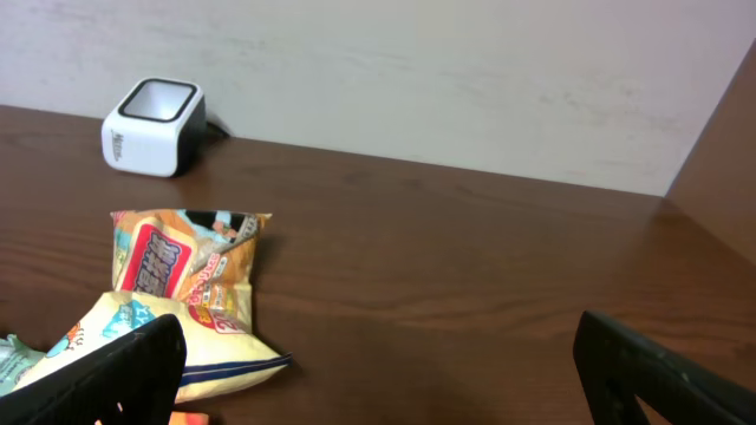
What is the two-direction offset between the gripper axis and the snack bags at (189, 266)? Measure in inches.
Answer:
5.5 inches to the left; 3.3 inches down
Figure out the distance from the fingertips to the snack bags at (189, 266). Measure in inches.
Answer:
about 9.2 inches
